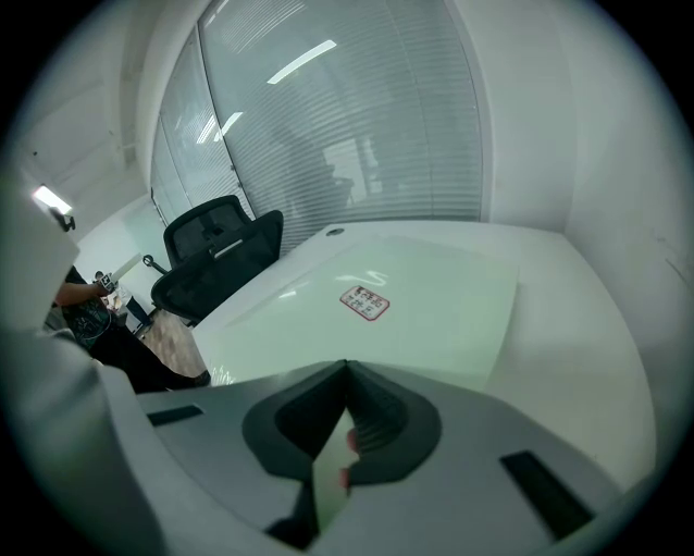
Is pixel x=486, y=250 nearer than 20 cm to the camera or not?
No.

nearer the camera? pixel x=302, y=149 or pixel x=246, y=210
Pixel x=302, y=149 is nearer.

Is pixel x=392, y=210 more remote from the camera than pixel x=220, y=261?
Yes.

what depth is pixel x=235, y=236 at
It's about 42.0 cm away.

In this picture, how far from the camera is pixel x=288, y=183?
I'd estimate 64.8 cm.

